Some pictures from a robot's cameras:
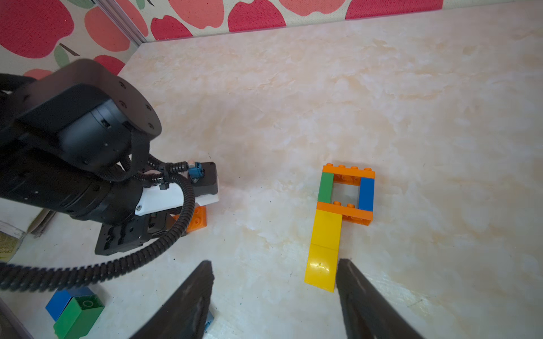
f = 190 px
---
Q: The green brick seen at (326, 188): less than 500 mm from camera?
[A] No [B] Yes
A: [B]
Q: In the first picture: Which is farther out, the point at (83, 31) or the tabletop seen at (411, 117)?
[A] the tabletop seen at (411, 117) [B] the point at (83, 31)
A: [B]
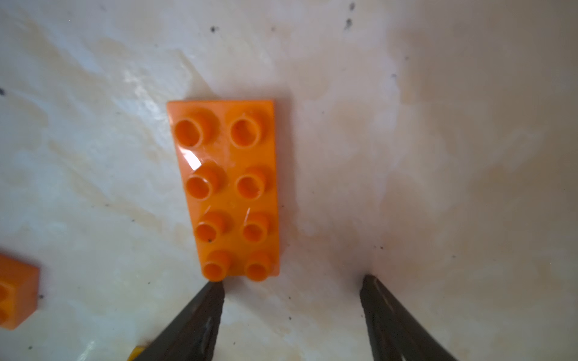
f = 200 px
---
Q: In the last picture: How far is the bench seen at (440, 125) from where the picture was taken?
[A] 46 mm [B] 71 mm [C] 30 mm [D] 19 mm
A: [B]
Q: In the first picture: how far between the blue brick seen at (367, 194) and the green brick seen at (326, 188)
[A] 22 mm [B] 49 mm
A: [B]
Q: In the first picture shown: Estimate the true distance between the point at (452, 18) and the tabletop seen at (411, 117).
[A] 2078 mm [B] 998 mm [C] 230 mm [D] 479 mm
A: [C]
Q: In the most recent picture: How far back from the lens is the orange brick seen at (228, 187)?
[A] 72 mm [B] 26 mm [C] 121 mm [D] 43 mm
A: [A]
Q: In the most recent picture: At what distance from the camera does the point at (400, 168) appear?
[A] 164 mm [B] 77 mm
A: [B]
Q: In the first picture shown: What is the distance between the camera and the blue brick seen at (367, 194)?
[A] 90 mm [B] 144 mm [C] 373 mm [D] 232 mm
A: [D]
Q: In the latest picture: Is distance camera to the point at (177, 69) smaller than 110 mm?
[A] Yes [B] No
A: [A]
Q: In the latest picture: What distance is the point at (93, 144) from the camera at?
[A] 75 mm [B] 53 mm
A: [A]
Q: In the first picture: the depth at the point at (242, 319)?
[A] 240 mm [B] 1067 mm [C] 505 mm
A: [A]
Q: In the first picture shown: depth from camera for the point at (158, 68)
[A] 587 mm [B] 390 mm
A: [A]
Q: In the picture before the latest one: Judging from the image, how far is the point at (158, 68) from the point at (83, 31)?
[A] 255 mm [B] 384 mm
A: [A]
